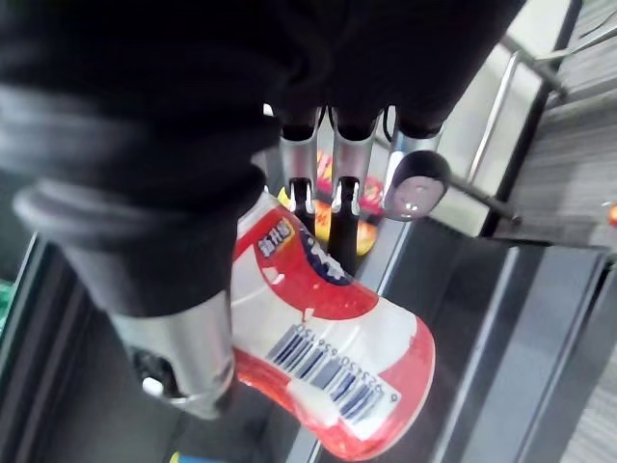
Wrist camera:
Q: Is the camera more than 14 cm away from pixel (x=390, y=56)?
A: No.
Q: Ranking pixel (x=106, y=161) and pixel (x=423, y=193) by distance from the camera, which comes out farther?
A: Pixel (x=423, y=193).
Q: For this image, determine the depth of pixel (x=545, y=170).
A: 95.3 cm.
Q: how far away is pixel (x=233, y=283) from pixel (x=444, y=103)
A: 8.5 cm.
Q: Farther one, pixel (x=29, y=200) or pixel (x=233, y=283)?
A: Pixel (x=233, y=283).
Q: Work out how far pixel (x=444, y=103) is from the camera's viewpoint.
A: 8.2 cm.
